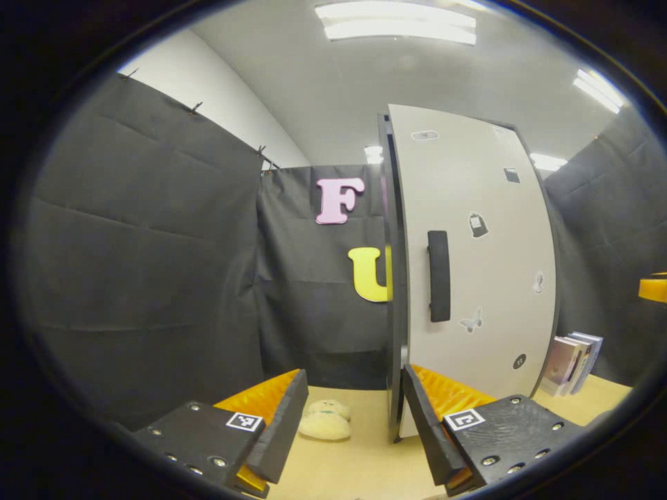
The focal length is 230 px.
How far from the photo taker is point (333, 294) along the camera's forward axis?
1200 mm

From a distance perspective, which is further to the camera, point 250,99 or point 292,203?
point 250,99

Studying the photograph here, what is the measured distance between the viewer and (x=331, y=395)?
806mm

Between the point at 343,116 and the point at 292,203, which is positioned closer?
the point at 292,203

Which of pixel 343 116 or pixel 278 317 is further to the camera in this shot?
pixel 343 116

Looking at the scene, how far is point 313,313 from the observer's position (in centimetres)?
116.9

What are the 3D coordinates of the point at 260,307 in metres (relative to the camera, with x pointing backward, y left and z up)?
(-1.191, 0.424, -0.370)

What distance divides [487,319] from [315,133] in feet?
10.510

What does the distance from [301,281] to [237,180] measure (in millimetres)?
863

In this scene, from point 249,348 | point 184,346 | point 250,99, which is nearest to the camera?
point 184,346

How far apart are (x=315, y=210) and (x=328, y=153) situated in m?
2.371

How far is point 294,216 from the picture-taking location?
53.82 inches

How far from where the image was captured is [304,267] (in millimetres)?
1257

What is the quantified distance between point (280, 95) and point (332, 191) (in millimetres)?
1826

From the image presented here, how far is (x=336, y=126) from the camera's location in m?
2.535

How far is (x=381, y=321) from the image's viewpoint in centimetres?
113.0

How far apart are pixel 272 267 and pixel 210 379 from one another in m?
0.821

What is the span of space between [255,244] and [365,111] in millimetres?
2201

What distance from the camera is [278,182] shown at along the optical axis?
1456mm

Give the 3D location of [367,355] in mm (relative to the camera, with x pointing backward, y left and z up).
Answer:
(-1079, -176, -658)

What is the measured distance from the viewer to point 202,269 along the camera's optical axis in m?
1.006

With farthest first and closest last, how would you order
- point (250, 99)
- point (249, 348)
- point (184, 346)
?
point (250, 99) → point (249, 348) → point (184, 346)

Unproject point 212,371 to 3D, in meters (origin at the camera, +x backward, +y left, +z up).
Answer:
(-0.869, 0.645, -0.706)
